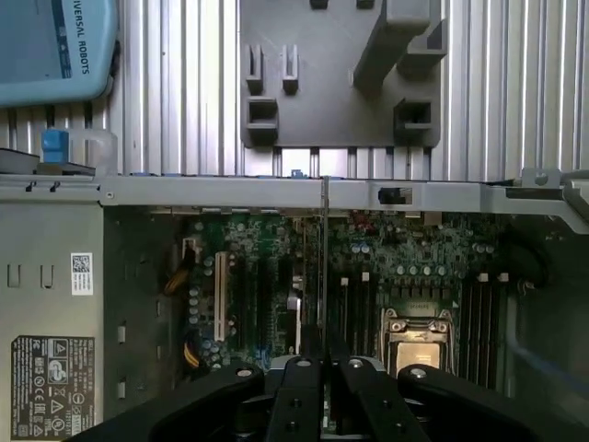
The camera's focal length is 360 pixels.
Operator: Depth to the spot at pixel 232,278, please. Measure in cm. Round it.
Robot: 36
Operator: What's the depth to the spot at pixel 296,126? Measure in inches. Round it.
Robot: 15
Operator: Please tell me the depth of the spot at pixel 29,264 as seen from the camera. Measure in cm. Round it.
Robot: 21
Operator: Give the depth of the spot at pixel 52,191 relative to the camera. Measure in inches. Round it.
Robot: 8
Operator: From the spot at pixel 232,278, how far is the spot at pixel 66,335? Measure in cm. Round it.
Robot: 16
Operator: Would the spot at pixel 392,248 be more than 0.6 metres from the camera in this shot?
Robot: No.
